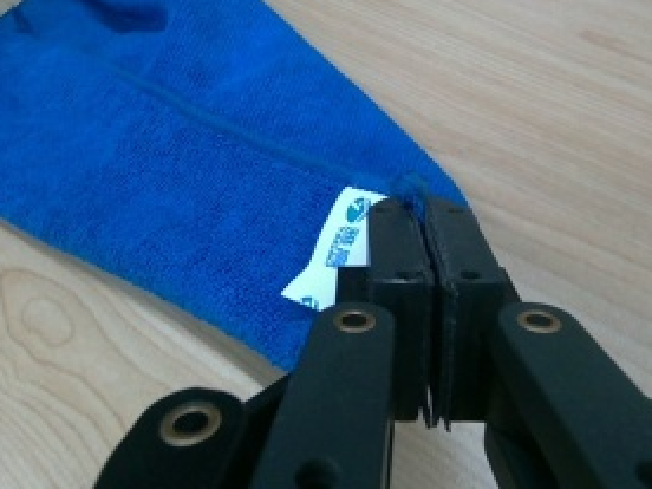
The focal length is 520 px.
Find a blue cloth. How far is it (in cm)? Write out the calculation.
Pixel: (135, 116)
Endpoints: (55, 244), (271, 10)
Size in the image = sqrt((271 - 55)^2 + (244 - 10)^2) = 318 px
Real size: about 14.2 cm
Distance from the camera = focal length * real size / size in the image = 520 * 14.2 / 318 = 23.2 cm
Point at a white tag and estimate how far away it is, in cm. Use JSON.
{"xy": [341, 246], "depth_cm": 16.7}
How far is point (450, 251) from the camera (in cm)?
8.7
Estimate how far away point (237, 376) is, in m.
0.152
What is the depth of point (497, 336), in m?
0.069
